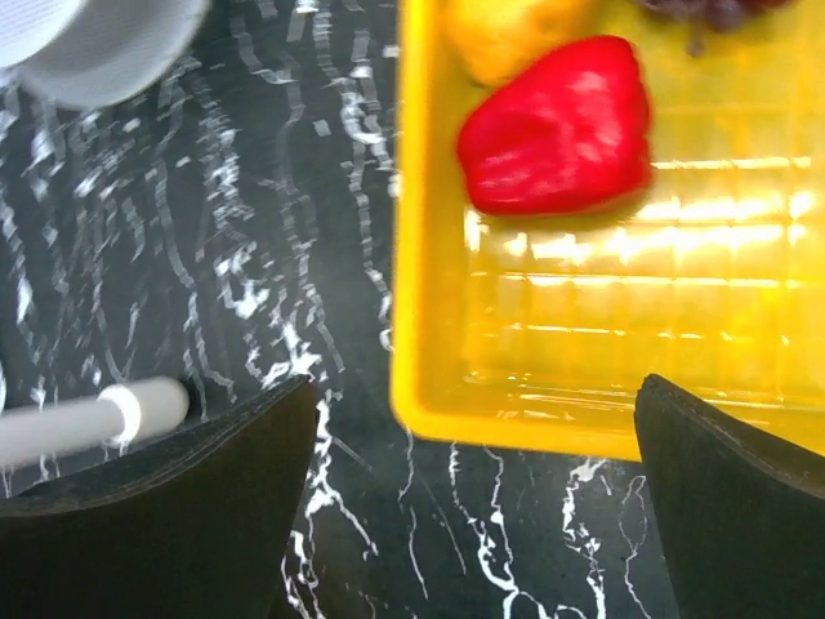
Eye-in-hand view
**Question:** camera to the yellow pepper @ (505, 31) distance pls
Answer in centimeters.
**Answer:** 24.1 cm.

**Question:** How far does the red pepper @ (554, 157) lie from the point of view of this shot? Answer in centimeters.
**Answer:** 22.8 cm.

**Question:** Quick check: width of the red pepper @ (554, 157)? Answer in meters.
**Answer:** 0.082 m.

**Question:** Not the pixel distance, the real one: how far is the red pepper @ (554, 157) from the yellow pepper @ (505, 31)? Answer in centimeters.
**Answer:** 6.3 cm.

